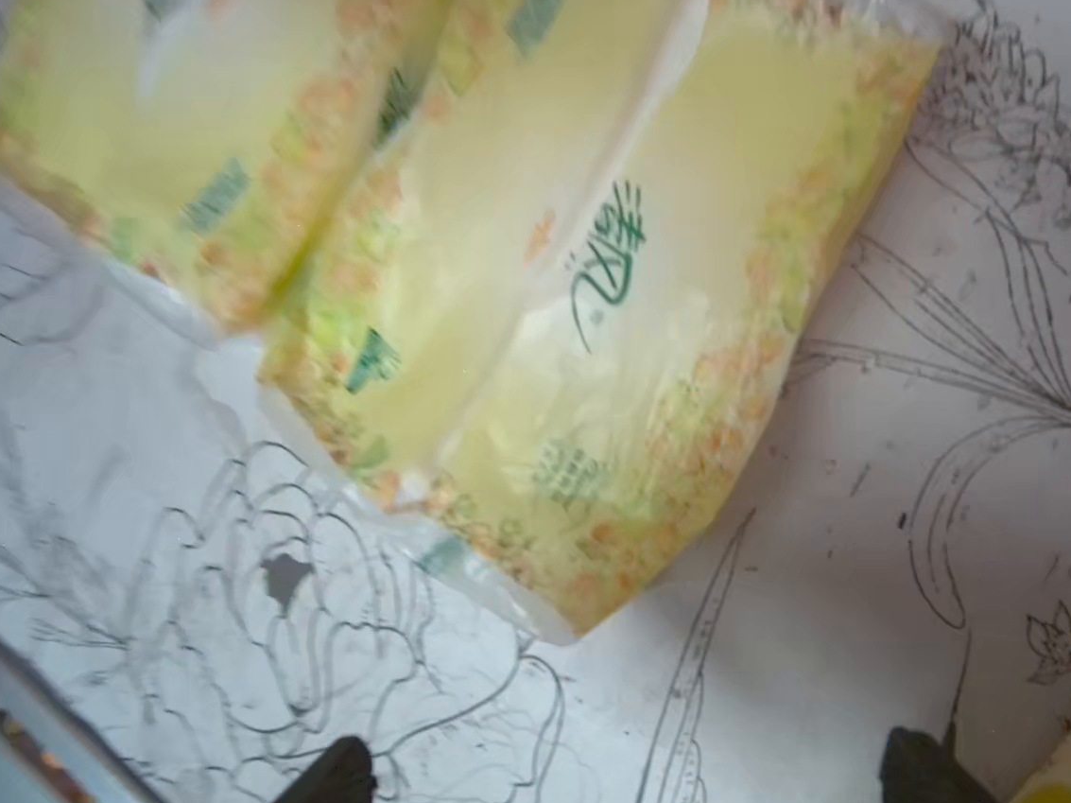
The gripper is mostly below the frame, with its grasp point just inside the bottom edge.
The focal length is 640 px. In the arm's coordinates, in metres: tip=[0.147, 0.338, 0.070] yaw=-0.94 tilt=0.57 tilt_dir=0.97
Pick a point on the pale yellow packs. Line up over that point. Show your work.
Pale yellow packs: at (602, 269)
Spot straight below the gripper: (686, 652)
Error right in the picture ≈ -0.013 m
Error up in the picture ≈ 0.079 m
Picture right, in the arm's axes = (cos(yaw), sin(yaw)) = (cos(-0.94), sin(-0.94)) = (0.590, -0.808)
Picture up, in the arm's axes = (-sin(yaw), cos(yaw)) = (0.808, 0.590)
Move = error right × picture right + error up × picture up = -0.013 × (0.590, -0.808) + 0.079 × (0.808, 0.590) = (0.056, 0.057) m
Target = tip + move = (0.147, 0.338) + (0.056, 0.057) = (0.203, 0.395) m
Length of the move = √(0.056² + 0.057²) = 0.080 m
Lined up before moving (within 0.02 m)? 0.080 ≥ 0.02, so no
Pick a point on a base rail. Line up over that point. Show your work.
Base rail: at (31, 798)
Spot straight below the gripper: (686, 652)
Error right in the picture ≈ -0.201 m
Error up in the picture ≈ -0.055 m
Picture right, in the arm's axes = (cos(yaw), sin(yaw)) = (cos(-0.94), sin(-0.94)) = (0.590, -0.808)
Picture up, in the arm's axes = (-sin(yaw), cos(yaw)) = (0.808, 0.590)
Move = error right × picture right + error up × picture up = -0.201 × (0.590, -0.808) + (-0.055) × (0.808, 0.590) = (-0.163, 0.130) m
Target = tip + move = (0.147, 0.338) + (-0.163, 0.130) = (-0.016, 0.468) m
Length of the move = √((-0.163)² + 0.130²) = 0.208 m
Lined up before moving (within 0.02 m)? 0.208 ≥ 0.02, so no
